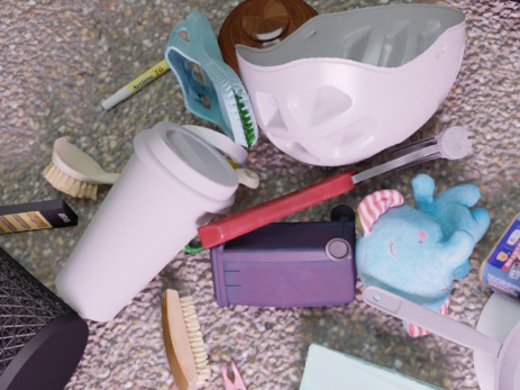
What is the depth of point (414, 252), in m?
1.082
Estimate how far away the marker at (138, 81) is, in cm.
133.9
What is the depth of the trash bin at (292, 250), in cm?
116.5
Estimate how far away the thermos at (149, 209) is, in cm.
116.4
